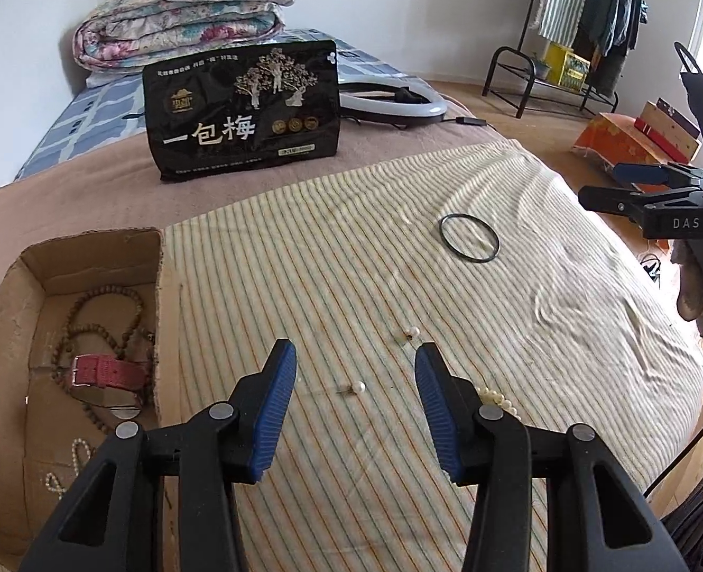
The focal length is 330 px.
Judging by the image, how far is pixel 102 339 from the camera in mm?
203

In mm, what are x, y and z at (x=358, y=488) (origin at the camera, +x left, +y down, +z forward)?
(-4, 128, 178)

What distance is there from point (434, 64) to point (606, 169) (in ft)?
3.85

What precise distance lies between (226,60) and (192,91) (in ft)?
0.17

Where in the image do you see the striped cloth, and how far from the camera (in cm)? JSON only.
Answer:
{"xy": [329, 272], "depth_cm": 28.0}

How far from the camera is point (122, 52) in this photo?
1.989 ft

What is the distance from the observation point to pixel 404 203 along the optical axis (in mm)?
346

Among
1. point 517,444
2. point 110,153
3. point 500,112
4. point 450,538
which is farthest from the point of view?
point 500,112

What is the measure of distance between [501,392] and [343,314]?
14.1cm

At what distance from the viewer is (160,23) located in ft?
2.03

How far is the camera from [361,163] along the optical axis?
0.40 metres

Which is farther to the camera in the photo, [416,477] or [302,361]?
[302,361]

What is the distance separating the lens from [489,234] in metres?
0.34

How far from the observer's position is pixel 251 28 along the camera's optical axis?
2.571 ft

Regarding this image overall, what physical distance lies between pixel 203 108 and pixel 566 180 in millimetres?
1416

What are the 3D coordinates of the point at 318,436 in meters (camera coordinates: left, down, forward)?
(0.021, 0.098, 0.197)

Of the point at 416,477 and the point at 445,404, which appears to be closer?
the point at 445,404

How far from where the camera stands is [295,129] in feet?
1.16
